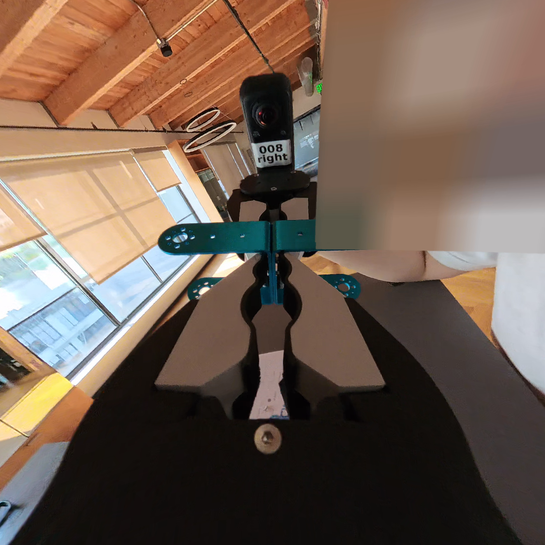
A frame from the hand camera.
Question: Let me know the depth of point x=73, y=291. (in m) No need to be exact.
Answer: about 3.28 m

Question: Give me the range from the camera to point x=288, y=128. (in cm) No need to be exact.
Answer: about 22 cm

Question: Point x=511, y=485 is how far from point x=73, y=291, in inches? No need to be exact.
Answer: about 168 in

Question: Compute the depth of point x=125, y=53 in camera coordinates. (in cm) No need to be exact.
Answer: about 290 cm

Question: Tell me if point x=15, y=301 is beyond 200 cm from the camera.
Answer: yes

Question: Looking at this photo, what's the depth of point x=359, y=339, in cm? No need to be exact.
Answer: about 8 cm

